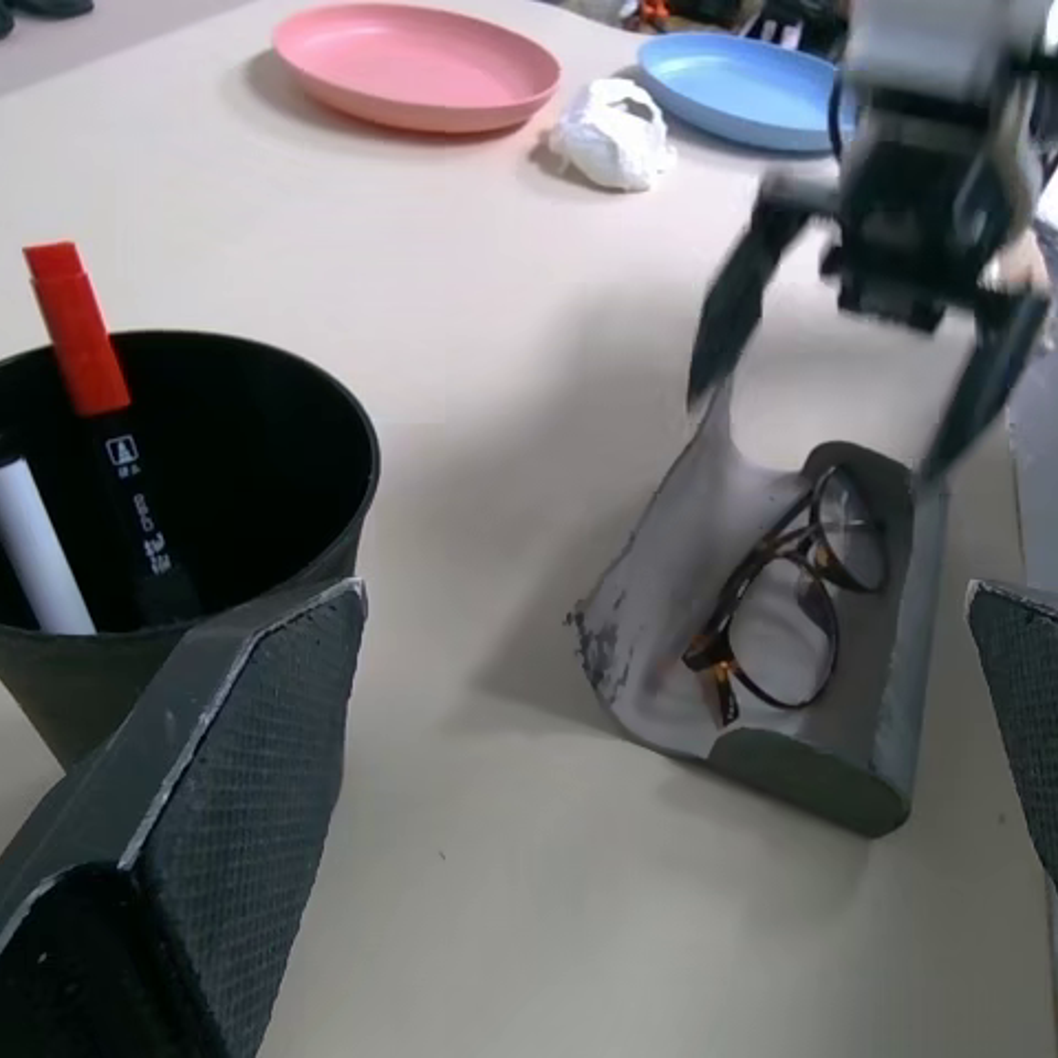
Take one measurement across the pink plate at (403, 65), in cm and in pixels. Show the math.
Physical size ≈ 18.5 cm
Edges: (275, 44), (551, 90)
Size in the image = √((551 - 275)² + (90 - 44)²) = 280 px
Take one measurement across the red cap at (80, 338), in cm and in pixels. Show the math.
Physical size ≈ 3.2 cm
Edges: (50, 245), (104, 410)
Size in the image = √((104 - 50)² + (410 - 245)²) = 174 px
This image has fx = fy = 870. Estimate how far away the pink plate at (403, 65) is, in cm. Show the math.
Distance from the camera = focal length × physical size / size in the image = 870 × 18.5 / 280 = 57.5 cm
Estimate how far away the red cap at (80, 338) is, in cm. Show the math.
Distance from the camera = focal length × physical size / size in the image = 870 × 3.2 / 174 = 16.0 cm
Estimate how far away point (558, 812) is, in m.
0.239
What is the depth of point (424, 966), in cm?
20.4
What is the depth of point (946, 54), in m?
0.231
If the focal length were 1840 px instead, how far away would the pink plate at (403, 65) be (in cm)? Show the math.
Distance from the camera = focal length × physical size / size in the image = 1840 × 18.5 / 280 = 121.6 cm
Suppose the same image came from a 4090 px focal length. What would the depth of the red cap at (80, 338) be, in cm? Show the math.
Distance from the camera = focal length × physical size / size in the image = 4090 × 3.2 / 174 = 75.2 cm
